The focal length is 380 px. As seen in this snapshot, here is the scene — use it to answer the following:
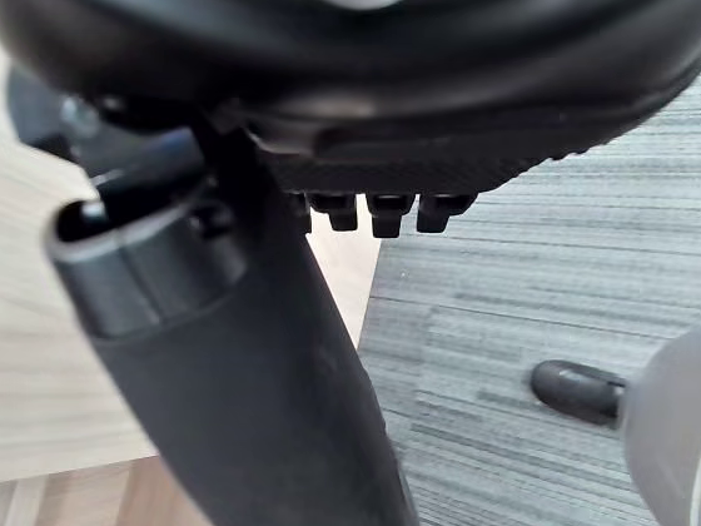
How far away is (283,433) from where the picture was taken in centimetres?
6.5

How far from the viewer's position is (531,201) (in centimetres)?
60.0

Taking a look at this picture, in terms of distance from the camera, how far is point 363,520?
0.08 metres

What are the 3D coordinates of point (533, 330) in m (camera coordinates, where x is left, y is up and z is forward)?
(-0.275, -0.100, 0.549)

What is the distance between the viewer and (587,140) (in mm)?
60

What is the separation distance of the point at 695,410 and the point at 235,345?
0.799ft

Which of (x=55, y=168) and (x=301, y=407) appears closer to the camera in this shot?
(x=301, y=407)

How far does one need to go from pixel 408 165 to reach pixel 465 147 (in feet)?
0.04

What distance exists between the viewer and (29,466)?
22.4cm

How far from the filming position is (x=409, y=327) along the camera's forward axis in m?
0.63

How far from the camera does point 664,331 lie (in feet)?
1.58

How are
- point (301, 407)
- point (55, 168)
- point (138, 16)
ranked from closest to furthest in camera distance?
point (138, 16) < point (301, 407) < point (55, 168)

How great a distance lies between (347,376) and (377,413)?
1.8 cm

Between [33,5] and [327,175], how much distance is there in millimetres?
45

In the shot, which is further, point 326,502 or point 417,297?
point 417,297

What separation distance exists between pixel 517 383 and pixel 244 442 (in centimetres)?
56.4

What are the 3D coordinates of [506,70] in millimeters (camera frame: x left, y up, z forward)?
(-19, 24, 47)

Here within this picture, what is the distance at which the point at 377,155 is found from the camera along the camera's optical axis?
0.06m

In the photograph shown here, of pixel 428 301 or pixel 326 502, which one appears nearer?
pixel 326 502

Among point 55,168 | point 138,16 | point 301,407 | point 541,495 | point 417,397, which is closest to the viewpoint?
point 138,16

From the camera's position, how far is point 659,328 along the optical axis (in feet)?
1.59

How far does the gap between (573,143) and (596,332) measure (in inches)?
22.15

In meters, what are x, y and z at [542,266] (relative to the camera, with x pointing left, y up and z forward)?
(-0.296, -0.005, 0.568)
